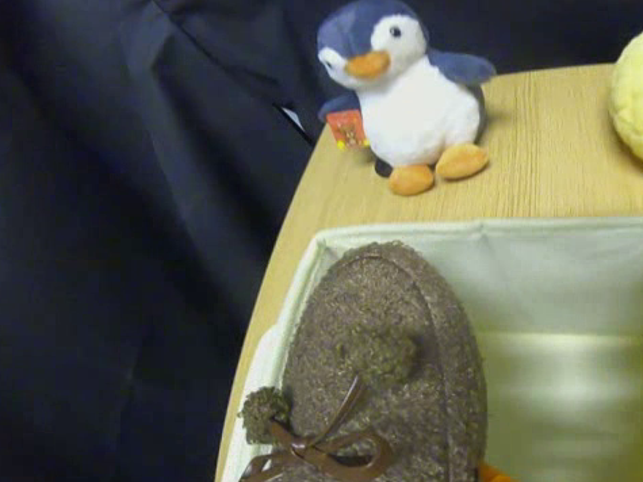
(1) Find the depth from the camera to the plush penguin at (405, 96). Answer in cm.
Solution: 40.2
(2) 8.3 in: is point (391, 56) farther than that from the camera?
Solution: Yes.
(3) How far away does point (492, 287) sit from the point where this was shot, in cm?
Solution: 24.6
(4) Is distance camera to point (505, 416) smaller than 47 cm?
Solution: Yes.
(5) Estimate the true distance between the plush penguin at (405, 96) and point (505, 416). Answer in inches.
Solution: 13.1
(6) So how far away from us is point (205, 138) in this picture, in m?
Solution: 0.827
